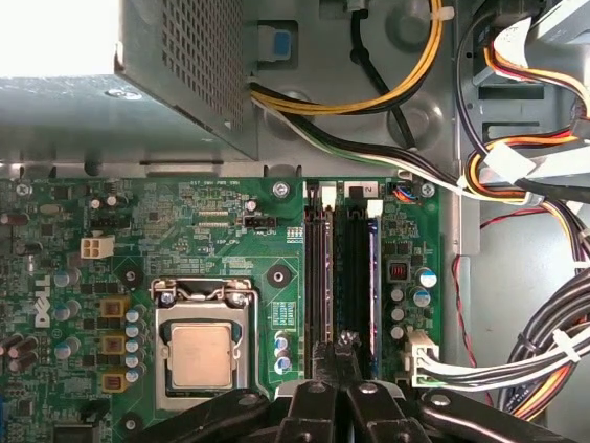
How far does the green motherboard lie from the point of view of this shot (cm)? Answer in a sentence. It's about 20.8 cm away.
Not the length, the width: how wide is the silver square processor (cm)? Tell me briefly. 3.1 cm wide.
